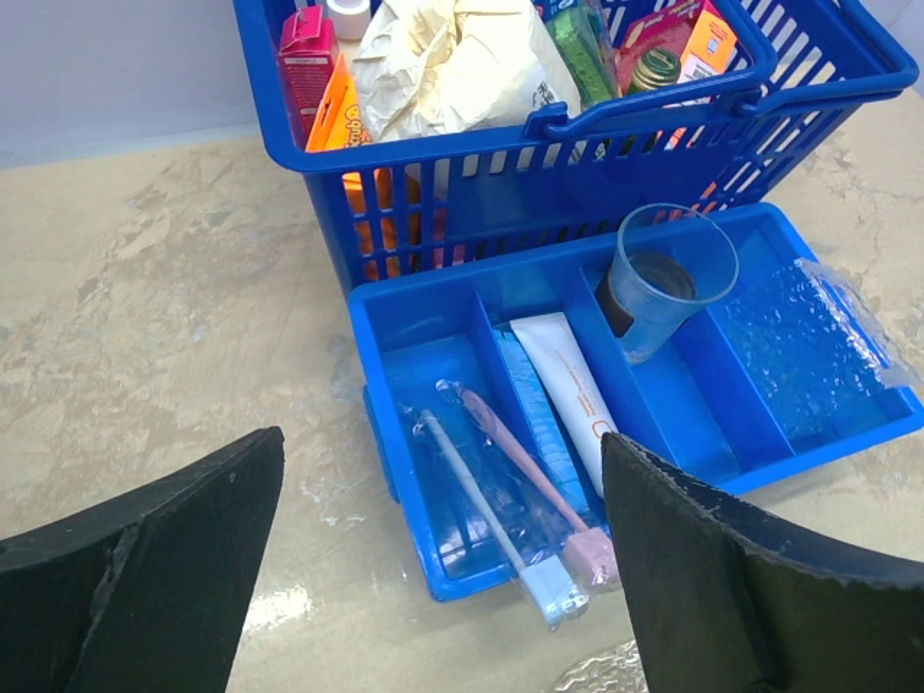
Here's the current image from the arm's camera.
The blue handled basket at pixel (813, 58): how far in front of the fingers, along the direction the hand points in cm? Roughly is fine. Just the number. 35
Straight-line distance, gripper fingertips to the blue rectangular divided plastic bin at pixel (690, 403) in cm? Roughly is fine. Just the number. 35
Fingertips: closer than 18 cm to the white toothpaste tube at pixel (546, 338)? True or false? false
